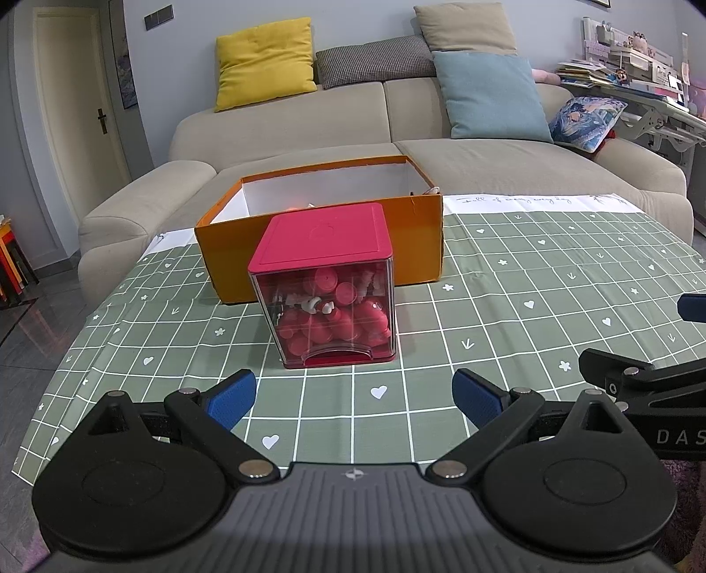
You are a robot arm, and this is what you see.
Relative to the camera, the point at (578, 271) sits at a depth of 383 millimeters.
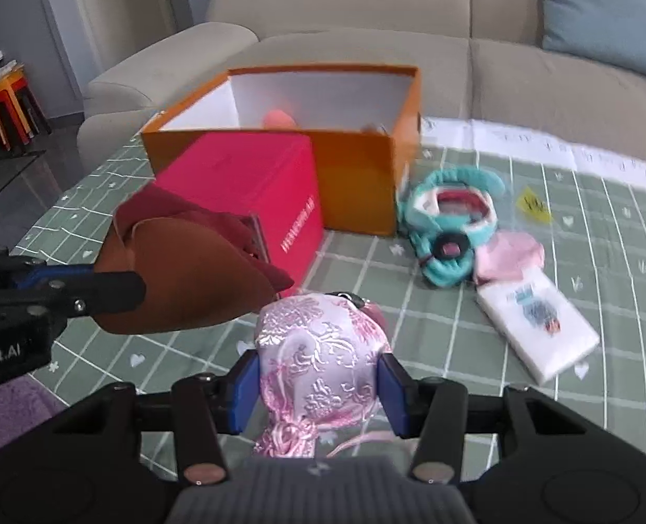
Relative to the camera, the point at (545, 106) sits at a depth of 585 millimeters.
